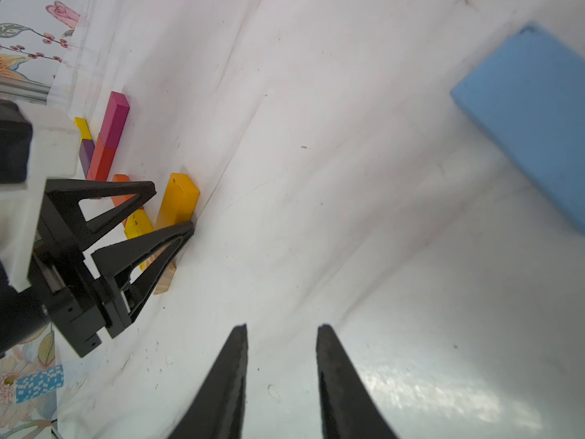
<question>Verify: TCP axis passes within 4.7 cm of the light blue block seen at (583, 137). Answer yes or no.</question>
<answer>no</answer>
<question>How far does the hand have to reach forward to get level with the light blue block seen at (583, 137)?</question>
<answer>1.5 cm</answer>
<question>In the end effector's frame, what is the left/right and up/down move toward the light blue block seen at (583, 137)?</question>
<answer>right: 8.8 cm, then up: 6.6 cm</answer>
